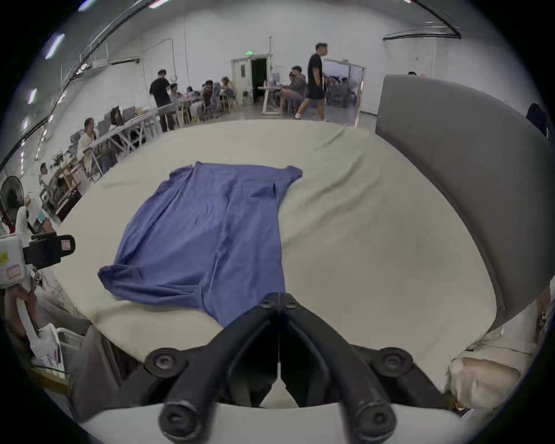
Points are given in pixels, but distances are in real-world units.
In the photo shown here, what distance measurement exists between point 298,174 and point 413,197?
16.35 inches

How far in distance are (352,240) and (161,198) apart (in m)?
0.546

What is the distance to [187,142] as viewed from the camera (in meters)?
0.836

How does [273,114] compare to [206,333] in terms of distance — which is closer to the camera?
[206,333]

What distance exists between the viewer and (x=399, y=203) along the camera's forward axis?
414 millimetres

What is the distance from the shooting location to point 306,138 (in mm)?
773

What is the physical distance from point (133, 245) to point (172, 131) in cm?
136.6

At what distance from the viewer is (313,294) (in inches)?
9.84

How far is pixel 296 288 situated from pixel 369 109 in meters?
8.014

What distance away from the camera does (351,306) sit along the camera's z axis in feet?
0.759

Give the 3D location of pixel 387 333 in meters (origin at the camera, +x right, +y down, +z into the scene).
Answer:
(0.183, 0.184, 0.191)

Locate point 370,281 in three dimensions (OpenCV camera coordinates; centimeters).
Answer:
(17.1, 10.9, 26.0)

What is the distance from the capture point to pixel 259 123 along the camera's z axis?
1034mm

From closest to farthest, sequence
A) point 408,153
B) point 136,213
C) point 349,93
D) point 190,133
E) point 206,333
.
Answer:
point 206,333 < point 136,213 < point 408,153 < point 190,133 < point 349,93

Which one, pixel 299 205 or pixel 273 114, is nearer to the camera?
pixel 299 205

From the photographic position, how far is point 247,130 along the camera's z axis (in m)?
0.896

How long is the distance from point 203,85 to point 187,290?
6.895m

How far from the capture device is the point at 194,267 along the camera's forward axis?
0.279m

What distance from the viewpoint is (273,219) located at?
1.198 feet

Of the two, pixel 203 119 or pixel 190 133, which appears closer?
pixel 190 133

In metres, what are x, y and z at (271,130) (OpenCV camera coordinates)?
(-0.033, -0.548, 0.882)

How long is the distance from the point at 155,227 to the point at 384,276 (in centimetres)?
53.5

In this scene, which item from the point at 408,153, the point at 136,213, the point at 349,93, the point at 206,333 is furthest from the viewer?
the point at 349,93
